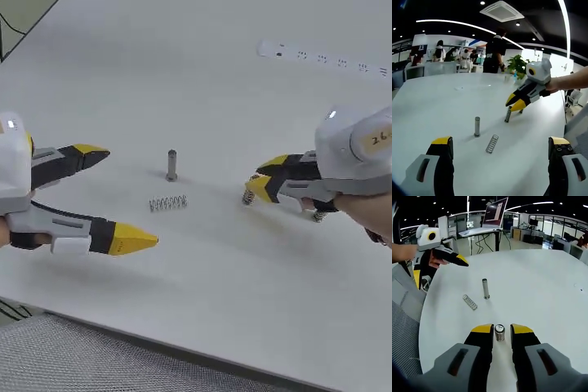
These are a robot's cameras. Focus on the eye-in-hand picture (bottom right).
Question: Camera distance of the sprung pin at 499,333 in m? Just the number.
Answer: 0.122

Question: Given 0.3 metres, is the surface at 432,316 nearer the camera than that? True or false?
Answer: true

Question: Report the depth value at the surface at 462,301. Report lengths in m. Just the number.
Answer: 0.238

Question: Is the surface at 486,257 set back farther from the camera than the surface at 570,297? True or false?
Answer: true

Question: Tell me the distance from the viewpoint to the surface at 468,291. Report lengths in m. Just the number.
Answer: 0.270

